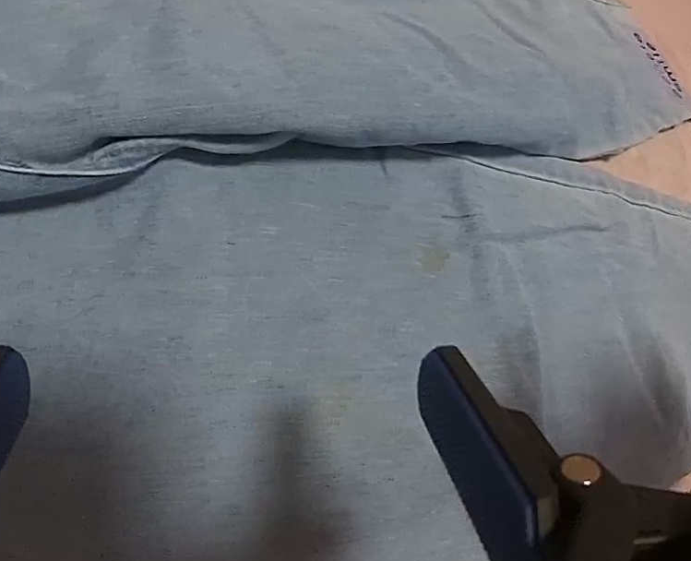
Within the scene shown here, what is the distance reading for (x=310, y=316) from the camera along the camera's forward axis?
0.188m

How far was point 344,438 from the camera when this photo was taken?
176 millimetres

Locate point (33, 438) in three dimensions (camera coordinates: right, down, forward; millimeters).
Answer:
(-82, 46, 134)

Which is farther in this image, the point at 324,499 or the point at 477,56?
the point at 477,56

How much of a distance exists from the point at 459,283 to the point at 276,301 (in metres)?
0.077

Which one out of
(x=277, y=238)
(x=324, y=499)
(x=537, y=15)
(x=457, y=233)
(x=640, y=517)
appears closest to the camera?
(x=640, y=517)

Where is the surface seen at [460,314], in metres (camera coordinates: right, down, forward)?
(0.045, 0.013, 0.216)

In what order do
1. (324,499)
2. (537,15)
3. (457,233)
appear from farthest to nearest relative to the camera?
(537,15), (457,233), (324,499)

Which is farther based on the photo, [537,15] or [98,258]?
[537,15]

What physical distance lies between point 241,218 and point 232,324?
39 mm

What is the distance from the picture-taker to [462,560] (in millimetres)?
178

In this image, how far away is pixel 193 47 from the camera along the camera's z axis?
0.190 metres

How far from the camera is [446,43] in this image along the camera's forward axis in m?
0.259

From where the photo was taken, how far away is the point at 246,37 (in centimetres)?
20.4

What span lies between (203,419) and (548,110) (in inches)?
8.57

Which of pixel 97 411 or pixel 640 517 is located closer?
pixel 640 517

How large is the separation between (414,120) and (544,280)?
92mm

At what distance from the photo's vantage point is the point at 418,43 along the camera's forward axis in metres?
0.253

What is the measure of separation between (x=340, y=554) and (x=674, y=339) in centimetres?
22.1

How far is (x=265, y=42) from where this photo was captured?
0.205 metres

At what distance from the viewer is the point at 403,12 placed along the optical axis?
0.272 metres

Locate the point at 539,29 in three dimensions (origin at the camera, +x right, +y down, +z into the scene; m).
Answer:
(0.126, -0.147, 0.310)

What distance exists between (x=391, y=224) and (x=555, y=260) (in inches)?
3.51
